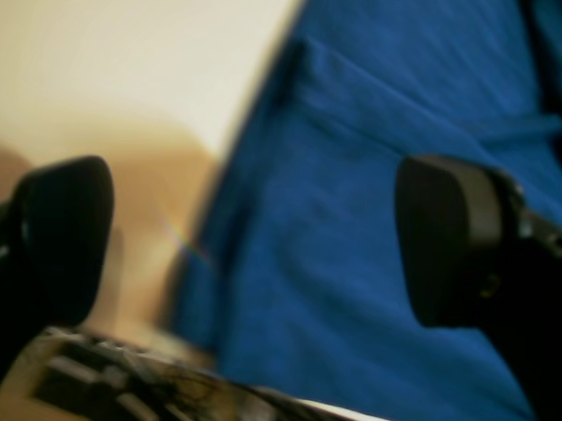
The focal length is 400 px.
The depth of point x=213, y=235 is 157 mm.
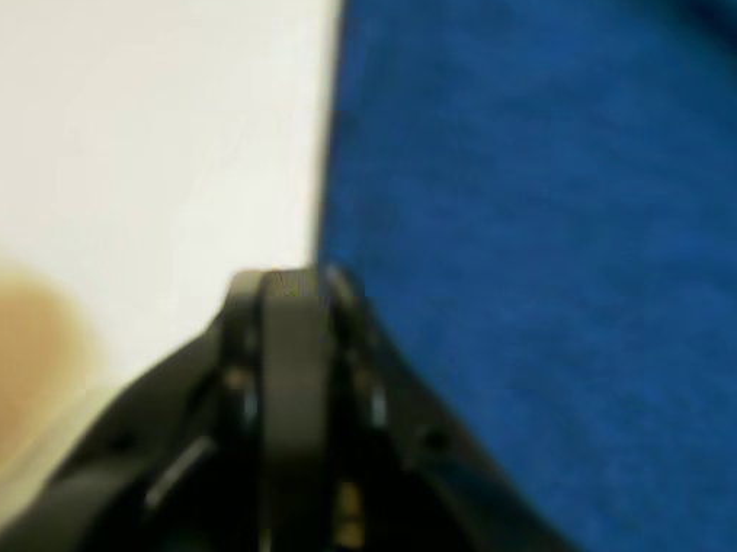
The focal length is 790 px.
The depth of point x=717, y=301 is 191 mm.
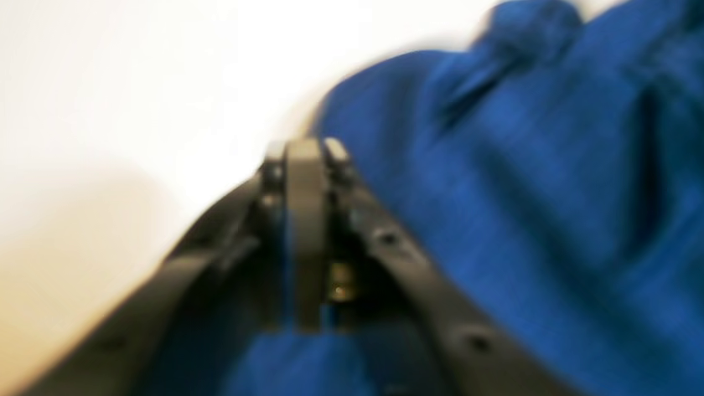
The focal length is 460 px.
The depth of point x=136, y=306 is 66 mm.
